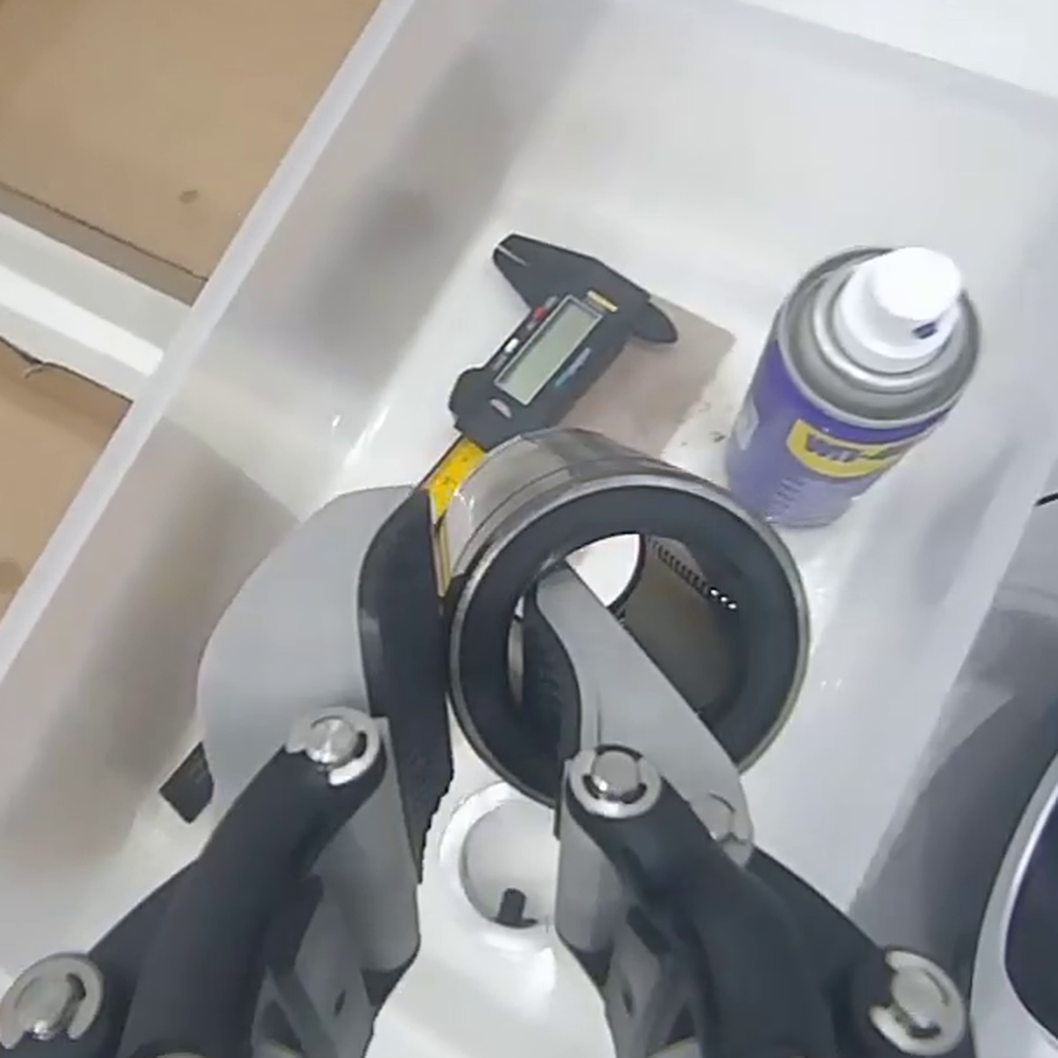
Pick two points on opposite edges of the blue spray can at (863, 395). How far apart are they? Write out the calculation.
Actual size ≈ 4.1 cm
Edges: (774, 321), (918, 441)
Apparent size = √((918 − 774)² + (441 − 321)²) = 187 px
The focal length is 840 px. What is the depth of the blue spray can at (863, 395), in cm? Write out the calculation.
Depth = focal length × actual size ÷ apparent size = 840 × 4.1 ÷ 187 = 18.4 cm
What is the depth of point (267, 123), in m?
0.345
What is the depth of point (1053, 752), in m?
0.859
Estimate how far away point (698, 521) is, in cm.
12.6
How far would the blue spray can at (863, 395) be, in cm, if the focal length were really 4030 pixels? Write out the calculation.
Depth = focal length × actual size ÷ apparent size = 4030 × 4.1 ÷ 187 = 88.4 cm
